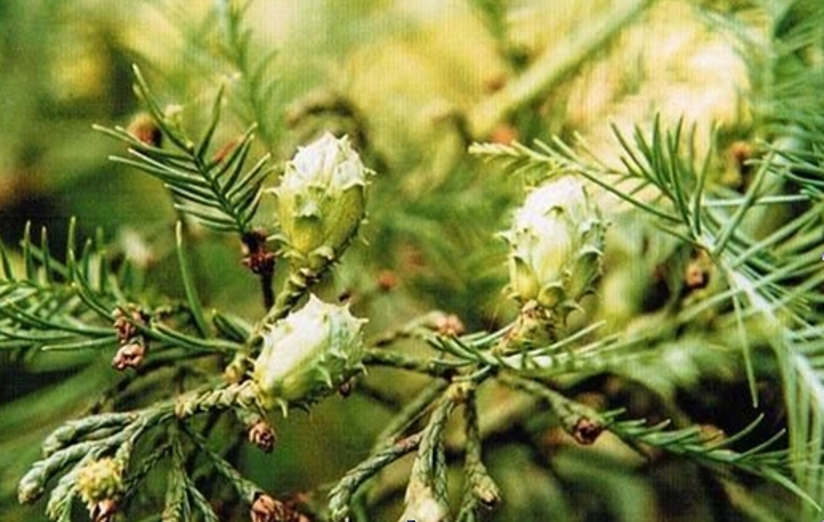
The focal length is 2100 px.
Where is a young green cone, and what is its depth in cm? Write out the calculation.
Pixel: (321, 200)
Opposite edges: (309, 267), (334, 138)
Size in the image = √((334 - 309)² + (267 - 138)²) = 131 px
Physical size ≈ 1.6 cm
Distance = focal length × physical size / size in the image = 2100 × 1.6 / 131 = 25.6 cm
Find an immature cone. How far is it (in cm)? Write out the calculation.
Pixel: (556, 246)
Opposite edges: (546, 308), (566, 177)
Size in the image = √((566 - 546)² + (308 - 177)²) = 133 px
Physical size ≈ 1.6 cm
Distance = focal length × physical size / size in the image = 2100 × 1.6 / 133 = 25.3 cm
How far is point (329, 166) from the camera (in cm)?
25.3
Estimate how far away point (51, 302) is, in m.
0.28
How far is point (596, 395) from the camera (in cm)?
32.6
